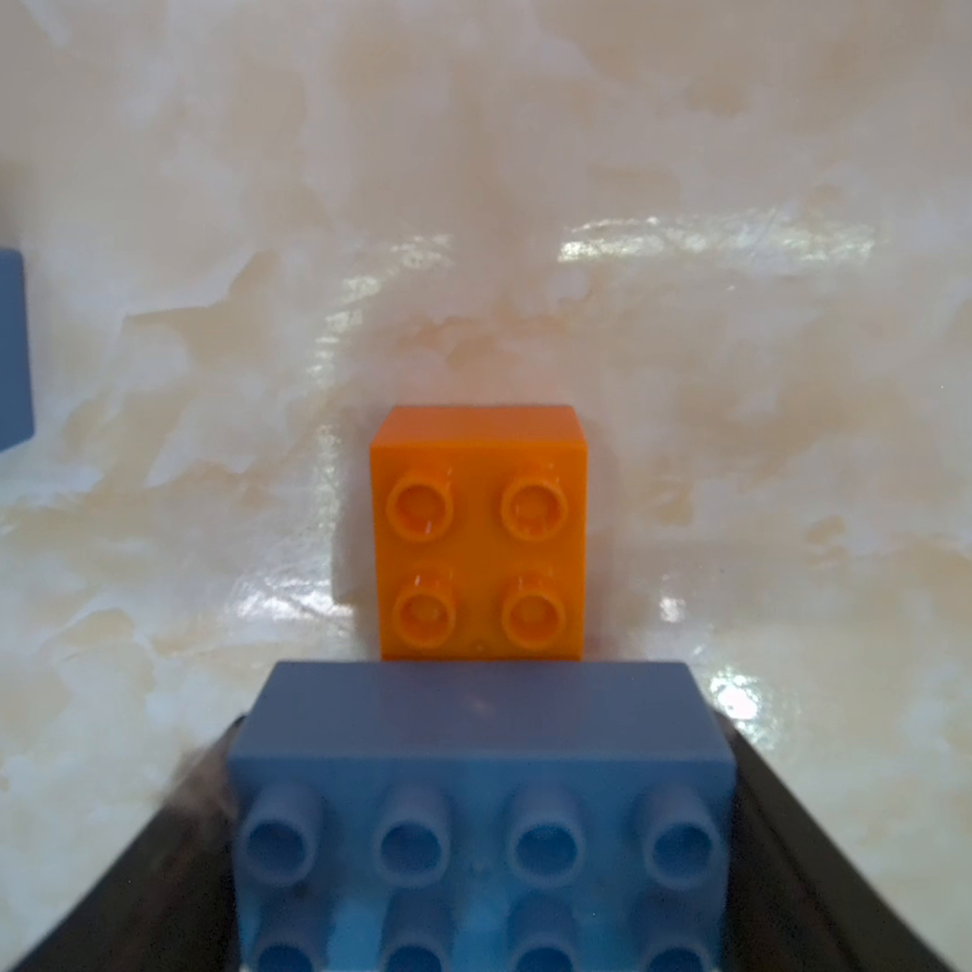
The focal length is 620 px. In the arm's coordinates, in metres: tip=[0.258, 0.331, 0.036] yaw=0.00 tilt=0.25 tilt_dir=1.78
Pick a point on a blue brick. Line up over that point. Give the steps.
Blue brick: pixel (483, 785)
Going straight down, the gripper lands at: (468, 764)
Offset right in the image ≈ 0.003 m
Offset up in the image ≈ 0.012 m, ignoring height (the point only appears below the landing spot because of the viewpoint)
Image right, in the arm's axes = (cos(yaw), sin(yaw)) = (cos(0.00), sin(0.00)) = (1.000, 0.000)
Image up, in the arm's axes = (-sin(yaw), cos(yaw)) = (0.000, 1.000)
Move = offset right × image right + offset up × image up = 0.003 × (1.000, 0.000) + 0.012 × (0.000, 1.000) = (0.003, 0.012) m
New position = tip + move = (0.258, 0.331) + (0.003, 0.012) = (0.261, 0.343) m
Length of the move = √(0.003² + 0.012²) = 0.012 m
Lined up to begin with (within 0.02 m)? 0.012 < 0.02, so yes
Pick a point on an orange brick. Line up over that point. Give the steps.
Orange brick: pixel (480, 536)
Going straight down, the gripper lands at: (468, 764)
Offset right in the image ≈ 0.001 m
Offset up in the image ≈ 0.033 m
Image right, in the arm's axes = (cos(yaw), sin(yaw)) = (cos(0.00), sin(0.00)) = (1.000, 0.000)
Image up, in the arm's axes = (-sin(yaw), cos(yaw)) = (0.000, 1.000)
Move = offset right × image right + offset up × image up = 0.001 × (1.000, 0.000) + 0.033 × (0.000, 1.000) = (0.001, 0.033) m
New position = tip + move = (0.258, 0.331) + (0.001, 0.033) = (0.259, 0.364) m
Length of the move = √(0.001² + 0.033²) = 0.033 m
Lined up to begin with (within 0.02 m)? 0.033 ≥ 0.02, so no
